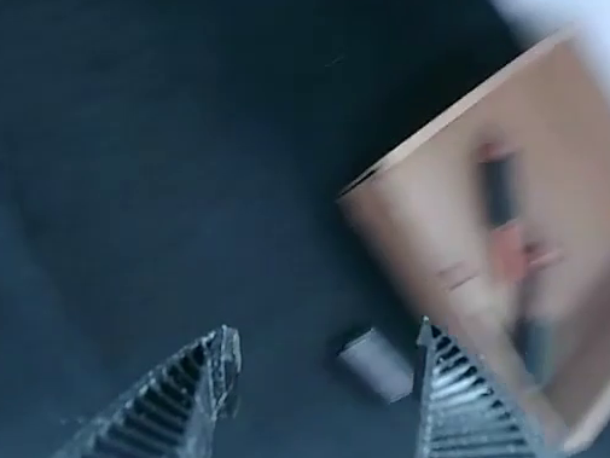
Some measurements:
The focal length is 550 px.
From this vantage point, how far off is point <111, 206>? 0.242 meters
I need to know which is nearer the camera, point <348, 46> or point <5, 308>. point <5, 308>
Range to point <116, 383>? 0.230 meters
How far is the black sleeve near <372, 365> from where the picture was taken? 0.273 meters
